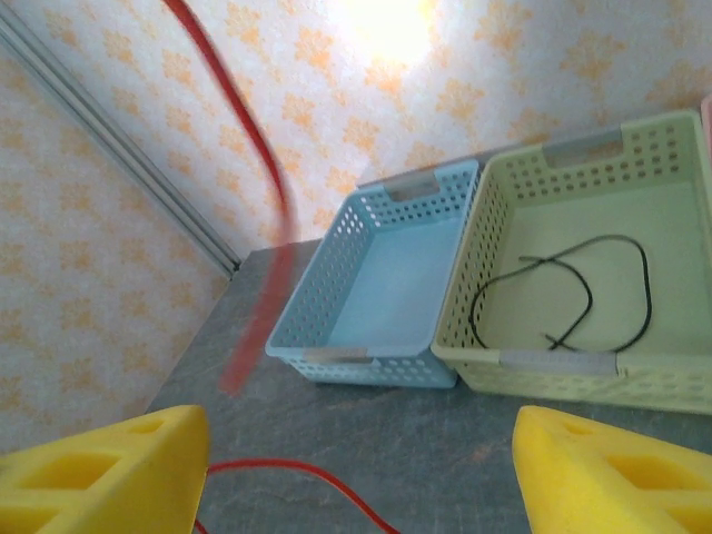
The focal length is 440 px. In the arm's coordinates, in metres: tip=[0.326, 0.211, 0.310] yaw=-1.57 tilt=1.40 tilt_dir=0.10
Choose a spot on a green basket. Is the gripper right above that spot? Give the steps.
Green basket: pixel (478, 256)
Going straight down, the gripper lands: below the picture
Offset right in the picture ≈ 0.012 m
Offset up in the picture ≈ 0.328 m
Picture right, in the arm's axes = (cos(yaw), sin(yaw)) = (cos(-1.57), sin(-1.57)) = (0.001, -1.000)
Picture up, in the arm's axes = (-sin(yaw), cos(yaw)) = (1.000, 0.001)
Move = offset right × picture right + offset up × picture up = 0.012 × (0.001, -1.000) + 0.328 × (1.000, 0.001) = (0.328, -0.012) m
New position = tip + move = (0.326, 0.211) + (0.328, -0.012) = (0.654, 0.199) m
Distance to move = √(0.328² + (-0.012)²) = 0.328 m
Lined up (within 0.02 m)? 0.328 ≥ 0.02, so no
